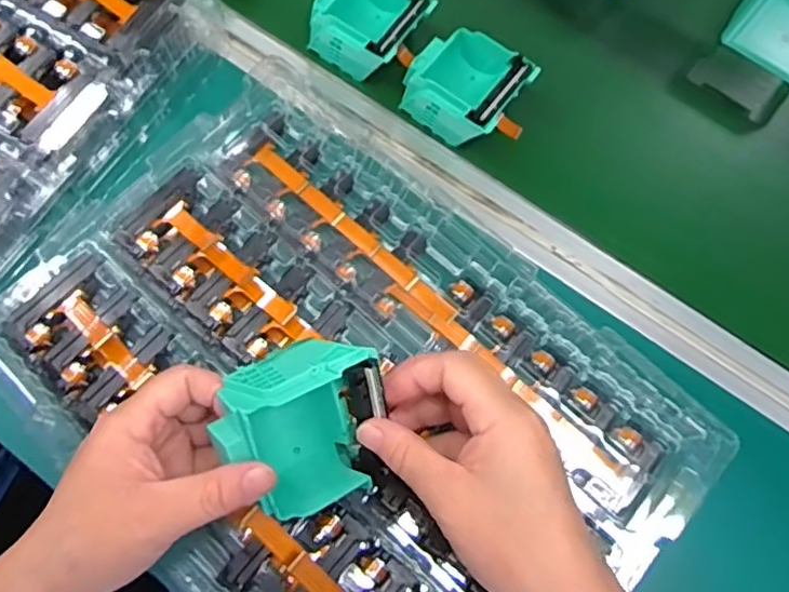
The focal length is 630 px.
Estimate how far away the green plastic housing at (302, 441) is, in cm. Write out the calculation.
Endpoints: (300, 340), (299, 519)
Physical size ≈ 8.9 cm
Size in pixels = √((300 − 299)² + (519 − 340)²) = 179 px
Distance from the camera = focal length × physical size / size in pixels = 630 × 8.9 / 179 = 31.3 cm
